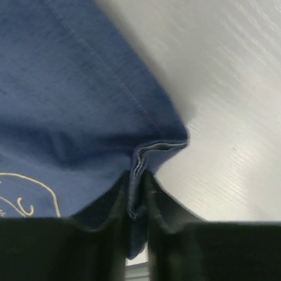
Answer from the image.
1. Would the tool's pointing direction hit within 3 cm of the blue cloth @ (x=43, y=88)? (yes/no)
no
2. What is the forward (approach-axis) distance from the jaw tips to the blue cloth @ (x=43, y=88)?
4.5 cm
